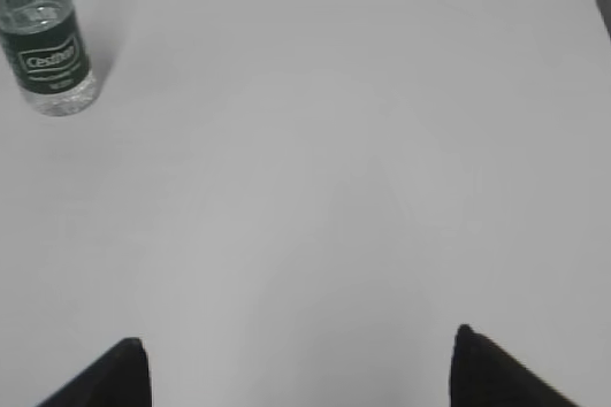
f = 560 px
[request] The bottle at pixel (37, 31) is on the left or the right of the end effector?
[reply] Left
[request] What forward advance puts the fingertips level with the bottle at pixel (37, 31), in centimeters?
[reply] ~32.8 centimeters
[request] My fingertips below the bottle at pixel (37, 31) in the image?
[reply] Yes
